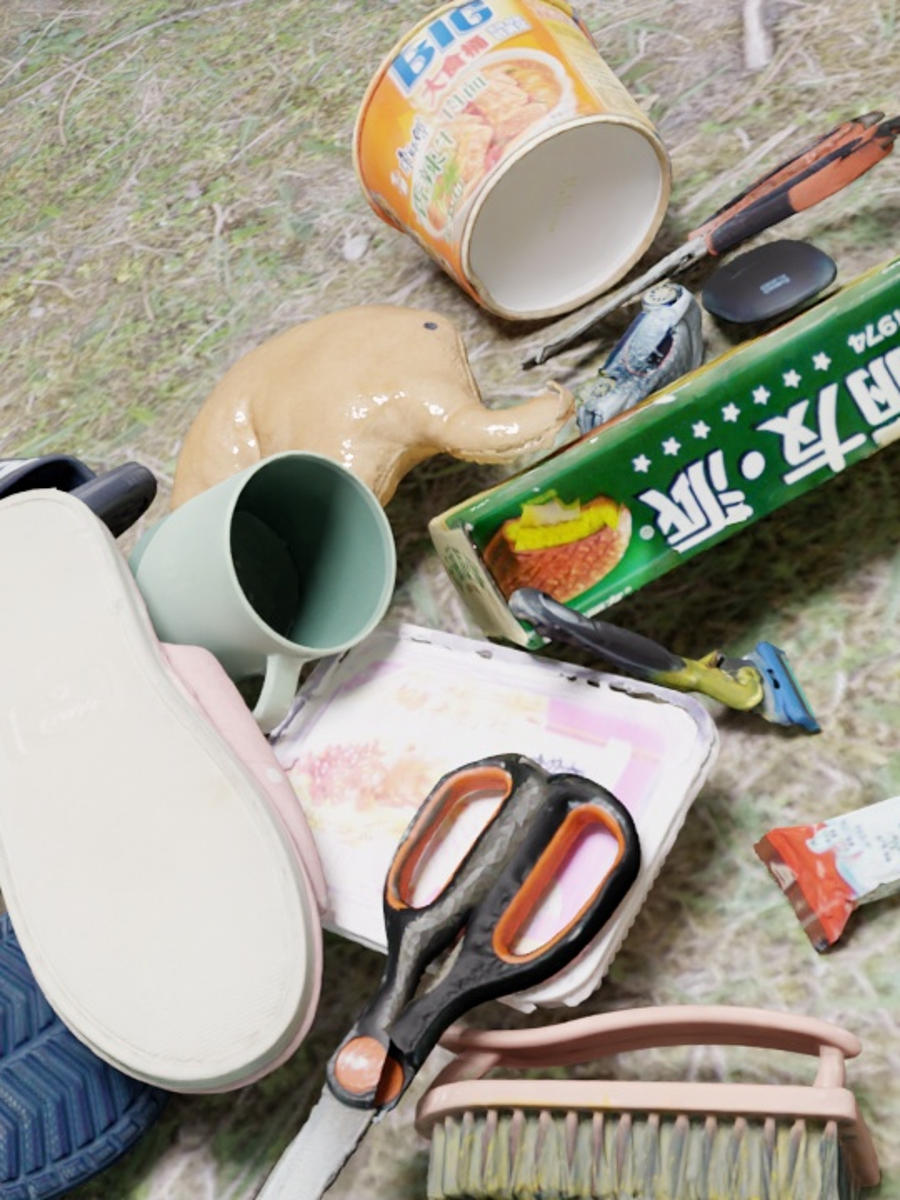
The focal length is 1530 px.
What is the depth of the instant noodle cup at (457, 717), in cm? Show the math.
Edges: (286, 722), (657, 876)
Actual span across the view: about 15.7 cm
Apparent span = sqrt((657 - 286)^2 + (876 - 722)^2) = 402 px
Depth = focal length * actual span / apparent span = 1530 * 15.7 / 402 = 59.8 cm
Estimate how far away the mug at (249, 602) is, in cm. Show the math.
Edges: (347, 469), (174, 644)
Actual span across the view: about 10.5 cm
Apparent span = sqrt((347 - 174)^2 + (644 - 469)^2) = 246 px
Depth = focal length * actual span / apparent span = 1530 * 10.5 / 246 = 65.3 cm
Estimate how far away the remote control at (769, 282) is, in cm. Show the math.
Edges: (704, 308), (831, 258)
Actual span across the view: about 6.4 cm
Apparent span = sqrt((831 - 704)^2 + (308 - 258)^2) = 136 px
Depth = focal length * actual span / apparent span = 1530 * 6.4 / 136 = 72.0 cm
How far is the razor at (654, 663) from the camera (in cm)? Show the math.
Edges: (510, 596), (804, 696)
Actual span across the view: about 11.9 cm
Apparent span = sqrt((804 - 510)^2 + (696 - 596)^2) = 311 px
Depth = focal length * actual span / apparent span = 1530 * 11.9 / 311 = 58.5 cm
